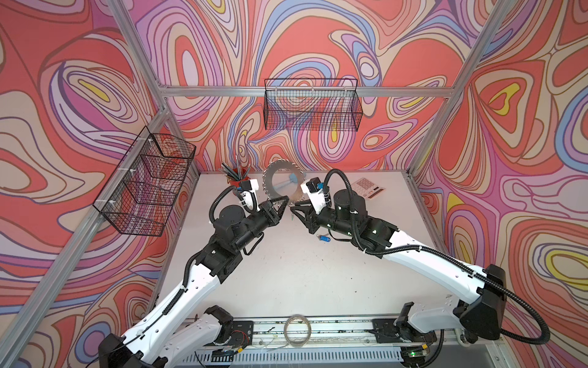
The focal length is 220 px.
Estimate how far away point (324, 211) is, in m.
0.603
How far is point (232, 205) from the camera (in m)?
0.529
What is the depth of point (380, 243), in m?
0.502
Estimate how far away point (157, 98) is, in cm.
92.6
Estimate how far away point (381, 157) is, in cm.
123.1
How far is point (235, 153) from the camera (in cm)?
119.2
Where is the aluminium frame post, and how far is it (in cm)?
(162, 92), 90.9 cm
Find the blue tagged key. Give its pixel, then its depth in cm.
(321, 237), 97.9 cm
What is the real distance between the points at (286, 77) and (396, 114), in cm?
53.1
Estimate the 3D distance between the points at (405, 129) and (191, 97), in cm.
100.1
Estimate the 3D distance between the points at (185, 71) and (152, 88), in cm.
14.6
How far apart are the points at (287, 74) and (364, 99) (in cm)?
35.4
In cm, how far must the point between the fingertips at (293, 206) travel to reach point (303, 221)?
6.5
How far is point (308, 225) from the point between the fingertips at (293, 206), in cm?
8.8
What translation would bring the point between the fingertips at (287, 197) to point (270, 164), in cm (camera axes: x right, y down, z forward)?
-4.8, -9.8, -0.6
